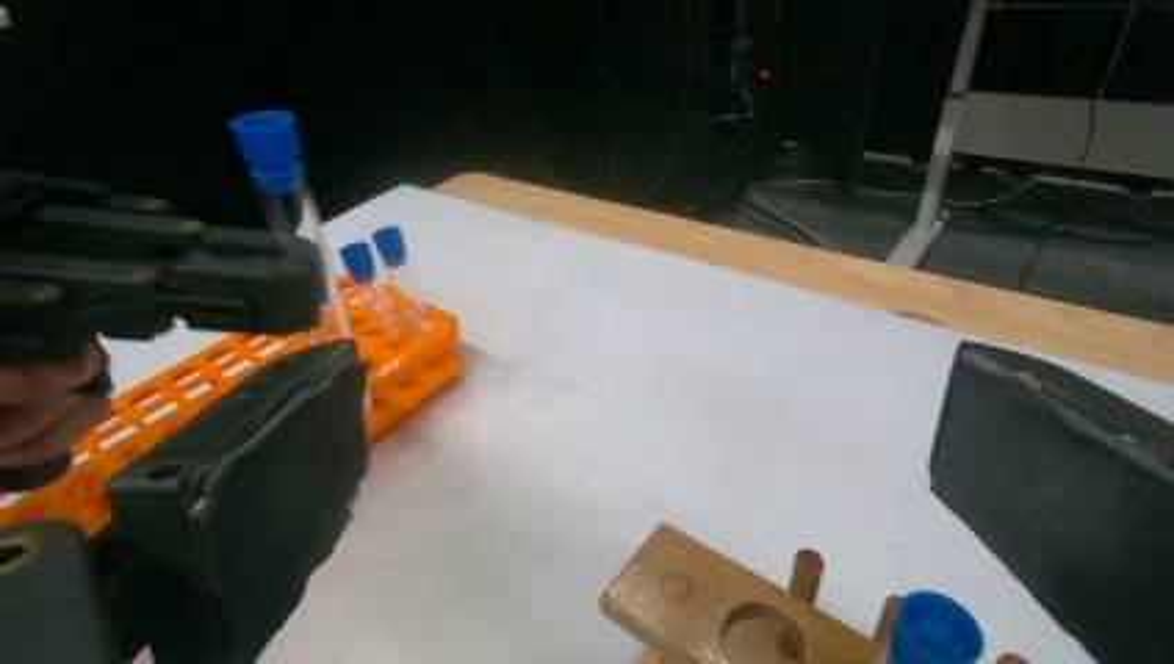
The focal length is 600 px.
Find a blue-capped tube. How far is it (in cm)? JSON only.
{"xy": [934, 629], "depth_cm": 12.7}
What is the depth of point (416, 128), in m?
1.522
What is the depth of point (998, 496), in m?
0.072
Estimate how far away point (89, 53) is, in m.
0.930
